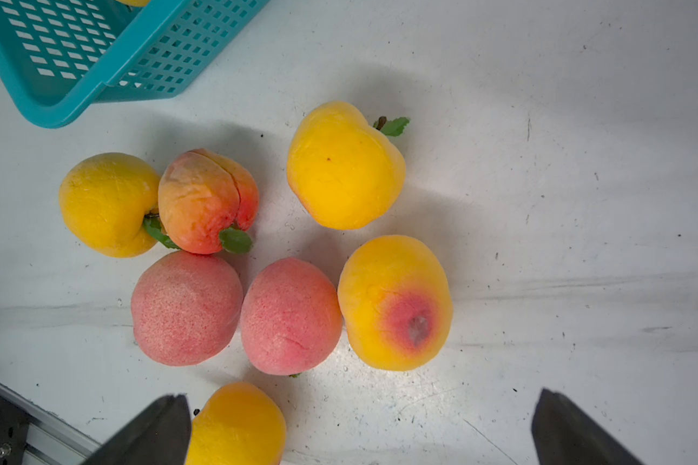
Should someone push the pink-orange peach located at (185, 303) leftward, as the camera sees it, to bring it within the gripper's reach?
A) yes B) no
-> B
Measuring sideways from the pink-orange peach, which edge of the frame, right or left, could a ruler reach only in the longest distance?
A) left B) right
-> B
